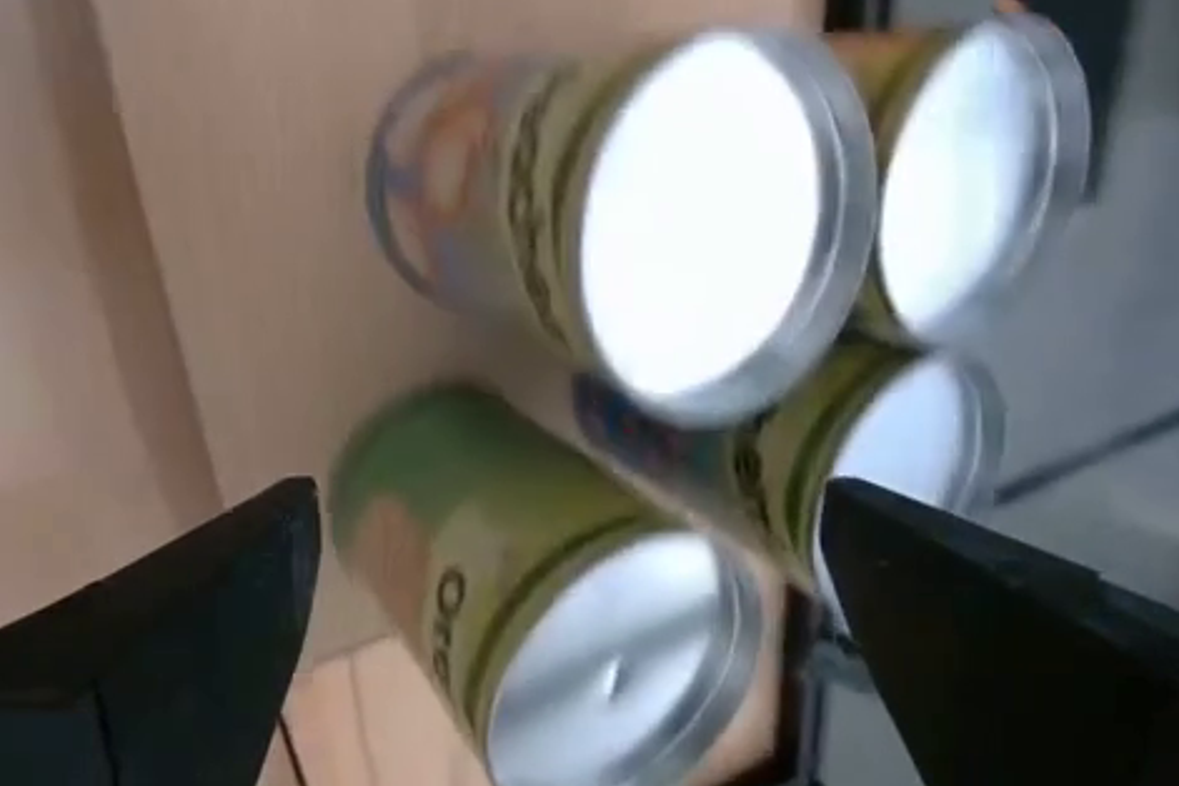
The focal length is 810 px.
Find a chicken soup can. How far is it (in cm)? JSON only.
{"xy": [576, 612], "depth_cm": 16.3}
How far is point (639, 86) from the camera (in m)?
0.140
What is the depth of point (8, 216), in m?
0.217
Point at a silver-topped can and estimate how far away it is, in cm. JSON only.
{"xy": [972, 91], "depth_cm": 17.4}
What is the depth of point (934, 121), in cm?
17.3
